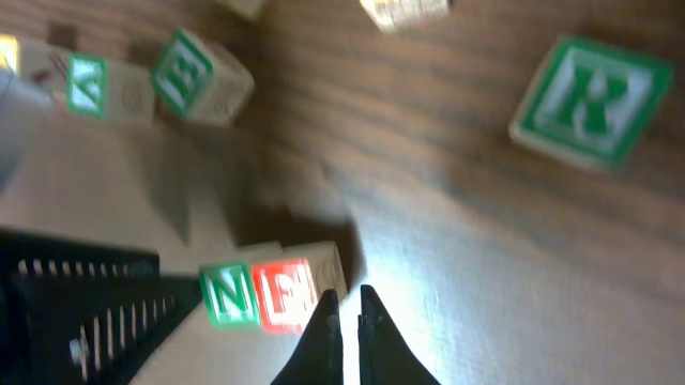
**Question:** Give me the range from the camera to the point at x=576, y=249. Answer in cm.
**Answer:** It's 13.2 cm away.

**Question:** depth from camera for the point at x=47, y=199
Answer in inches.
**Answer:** 9.9 in.

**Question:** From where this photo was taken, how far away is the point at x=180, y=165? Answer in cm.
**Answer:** It's about 20.1 cm away.

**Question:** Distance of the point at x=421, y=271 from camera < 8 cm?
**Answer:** no

